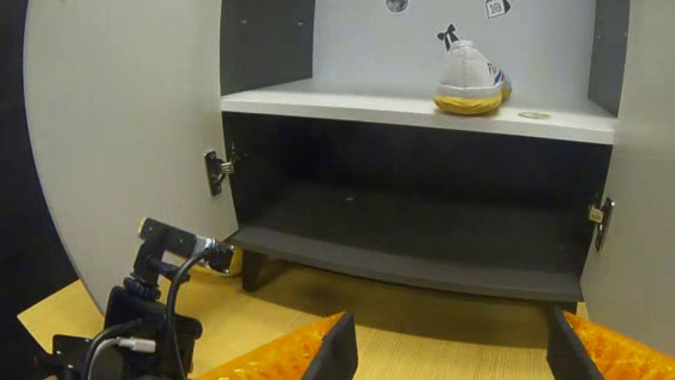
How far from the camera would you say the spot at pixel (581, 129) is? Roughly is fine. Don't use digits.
two hundred ninety-seven millimetres
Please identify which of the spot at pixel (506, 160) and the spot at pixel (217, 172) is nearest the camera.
the spot at pixel (217, 172)
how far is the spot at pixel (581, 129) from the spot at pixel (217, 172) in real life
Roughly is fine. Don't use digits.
four hundred thirty-four millimetres
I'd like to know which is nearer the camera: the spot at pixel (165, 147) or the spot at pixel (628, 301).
the spot at pixel (628, 301)
